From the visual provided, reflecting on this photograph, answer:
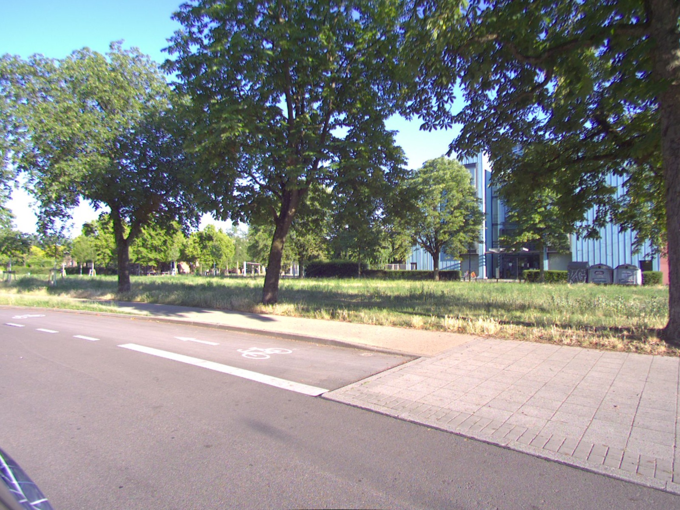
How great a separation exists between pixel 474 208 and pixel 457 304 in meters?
22.9

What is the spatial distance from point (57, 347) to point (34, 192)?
11.9 m

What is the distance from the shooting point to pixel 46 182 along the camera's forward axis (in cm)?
1673

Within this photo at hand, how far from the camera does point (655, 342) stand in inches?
256

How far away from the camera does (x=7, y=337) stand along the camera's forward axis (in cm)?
914

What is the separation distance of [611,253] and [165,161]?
3978 centimetres

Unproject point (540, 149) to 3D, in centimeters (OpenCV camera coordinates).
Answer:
(473, -242, 996)

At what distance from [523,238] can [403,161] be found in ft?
68.0

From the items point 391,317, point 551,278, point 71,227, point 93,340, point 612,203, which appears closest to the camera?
point 93,340

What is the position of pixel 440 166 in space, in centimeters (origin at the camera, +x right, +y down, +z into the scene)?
(845, -722, 3559)

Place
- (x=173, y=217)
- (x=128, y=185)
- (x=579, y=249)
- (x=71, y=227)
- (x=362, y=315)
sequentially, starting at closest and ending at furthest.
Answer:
1. (x=362, y=315)
2. (x=128, y=185)
3. (x=173, y=217)
4. (x=71, y=227)
5. (x=579, y=249)

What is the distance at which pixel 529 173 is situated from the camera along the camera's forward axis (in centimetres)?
1128

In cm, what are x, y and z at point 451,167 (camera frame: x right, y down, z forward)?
(954, -725, 3609)

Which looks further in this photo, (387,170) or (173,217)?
(173,217)

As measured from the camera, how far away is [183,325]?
10351 millimetres

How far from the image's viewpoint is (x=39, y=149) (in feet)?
61.9

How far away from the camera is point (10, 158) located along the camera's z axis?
16475 millimetres

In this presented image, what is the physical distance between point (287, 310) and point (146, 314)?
3.94 m

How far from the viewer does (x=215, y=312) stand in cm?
1270

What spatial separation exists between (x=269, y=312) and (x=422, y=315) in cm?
432

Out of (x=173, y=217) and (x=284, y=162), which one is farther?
(x=173, y=217)

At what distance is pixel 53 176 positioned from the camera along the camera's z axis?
1711 cm

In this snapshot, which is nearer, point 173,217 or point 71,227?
point 173,217
